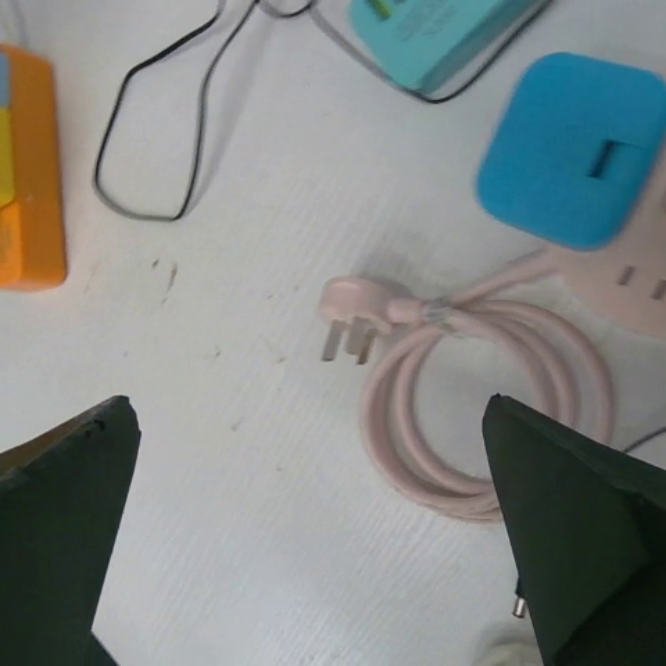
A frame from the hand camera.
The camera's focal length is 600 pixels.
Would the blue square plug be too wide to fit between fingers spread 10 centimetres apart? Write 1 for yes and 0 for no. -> 0
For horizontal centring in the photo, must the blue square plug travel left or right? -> Left
